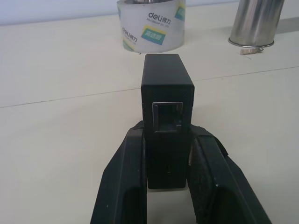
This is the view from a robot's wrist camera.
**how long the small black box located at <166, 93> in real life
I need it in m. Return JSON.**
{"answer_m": 0.073}

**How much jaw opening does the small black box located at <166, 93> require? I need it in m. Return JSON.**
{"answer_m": 0.020}

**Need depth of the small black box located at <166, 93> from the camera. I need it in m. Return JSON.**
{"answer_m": 0.072}

